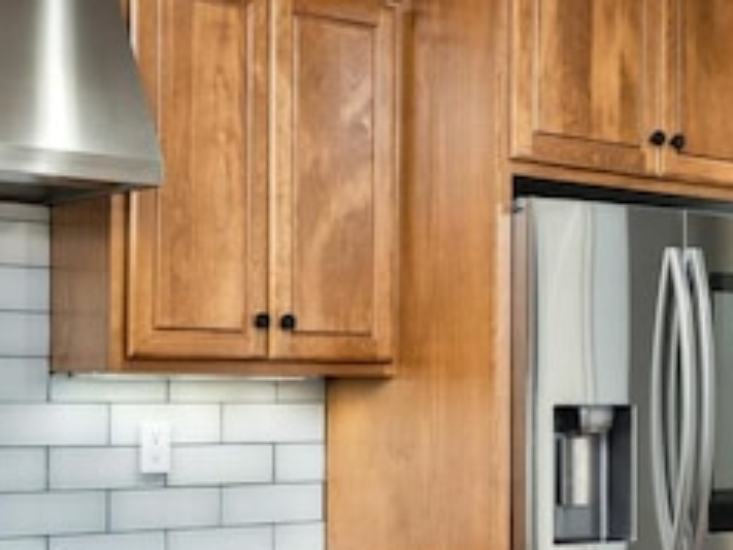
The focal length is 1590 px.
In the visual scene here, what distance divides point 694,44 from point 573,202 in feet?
2.05

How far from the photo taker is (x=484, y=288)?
3.44 m

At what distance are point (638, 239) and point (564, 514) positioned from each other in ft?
2.07

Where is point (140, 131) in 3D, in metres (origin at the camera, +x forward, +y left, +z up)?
(3.07, 0.43, 0.27)

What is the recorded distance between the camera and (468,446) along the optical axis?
3448mm

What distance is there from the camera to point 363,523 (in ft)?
12.3

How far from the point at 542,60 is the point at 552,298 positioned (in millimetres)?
534

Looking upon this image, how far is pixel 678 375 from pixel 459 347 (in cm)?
51

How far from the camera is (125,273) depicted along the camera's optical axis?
128 inches

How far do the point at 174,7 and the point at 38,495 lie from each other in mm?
1095

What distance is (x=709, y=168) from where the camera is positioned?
151 inches

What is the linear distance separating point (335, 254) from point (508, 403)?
52 cm

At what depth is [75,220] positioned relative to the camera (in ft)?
11.1

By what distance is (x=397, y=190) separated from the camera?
3.67 meters

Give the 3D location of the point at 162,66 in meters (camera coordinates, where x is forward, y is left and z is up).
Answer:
(3.33, 0.42, 0.43)

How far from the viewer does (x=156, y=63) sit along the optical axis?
131 inches

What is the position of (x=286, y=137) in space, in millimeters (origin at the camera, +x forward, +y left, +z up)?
(3497, 176, 299)

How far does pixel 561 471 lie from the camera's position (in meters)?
3.44
